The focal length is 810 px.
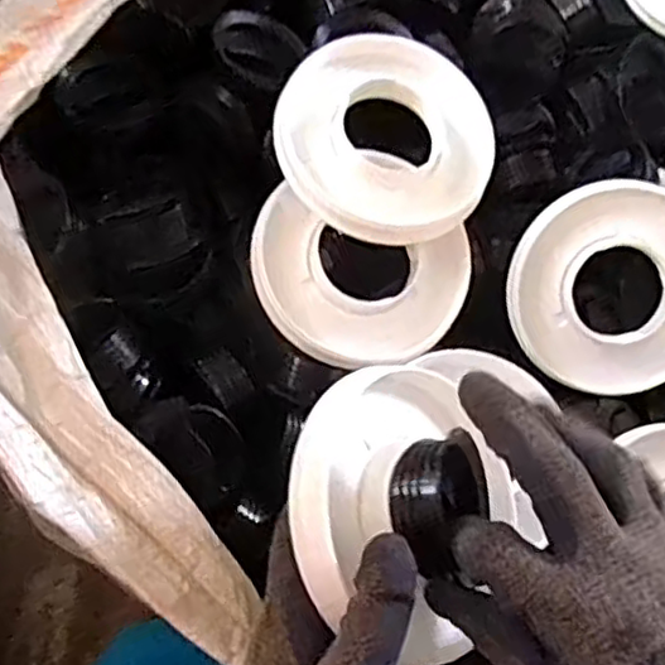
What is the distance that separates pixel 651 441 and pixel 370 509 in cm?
23.0

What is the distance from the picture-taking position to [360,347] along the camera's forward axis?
47.9 centimetres

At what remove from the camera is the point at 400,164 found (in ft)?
1.64

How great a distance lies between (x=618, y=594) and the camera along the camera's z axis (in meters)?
0.28

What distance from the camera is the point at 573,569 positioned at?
28.7 centimetres

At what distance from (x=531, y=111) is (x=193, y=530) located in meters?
0.35

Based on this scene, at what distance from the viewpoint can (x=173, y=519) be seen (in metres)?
0.40

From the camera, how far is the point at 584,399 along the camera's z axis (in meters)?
0.51

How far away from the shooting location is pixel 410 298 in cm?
49.5

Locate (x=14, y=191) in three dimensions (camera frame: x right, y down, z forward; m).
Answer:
(-0.182, -0.079, 0.474)

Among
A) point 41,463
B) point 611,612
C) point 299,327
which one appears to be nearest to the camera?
point 611,612

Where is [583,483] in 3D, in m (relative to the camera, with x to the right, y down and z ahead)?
(0.094, 0.057, 0.297)

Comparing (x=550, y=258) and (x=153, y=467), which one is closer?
(x=153, y=467)

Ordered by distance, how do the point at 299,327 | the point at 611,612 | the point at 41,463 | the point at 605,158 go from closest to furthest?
the point at 611,612, the point at 41,463, the point at 299,327, the point at 605,158

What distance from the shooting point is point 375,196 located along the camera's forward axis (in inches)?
19.26

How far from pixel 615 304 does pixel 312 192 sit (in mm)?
209

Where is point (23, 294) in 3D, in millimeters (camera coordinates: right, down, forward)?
(-160, -19, 425)

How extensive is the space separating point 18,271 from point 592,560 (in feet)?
1.05

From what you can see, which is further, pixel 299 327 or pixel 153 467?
pixel 299 327

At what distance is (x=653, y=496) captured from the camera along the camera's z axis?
312 mm

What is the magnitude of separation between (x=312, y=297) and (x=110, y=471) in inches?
6.17

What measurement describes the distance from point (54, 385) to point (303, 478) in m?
0.16

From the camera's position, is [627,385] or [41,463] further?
[627,385]
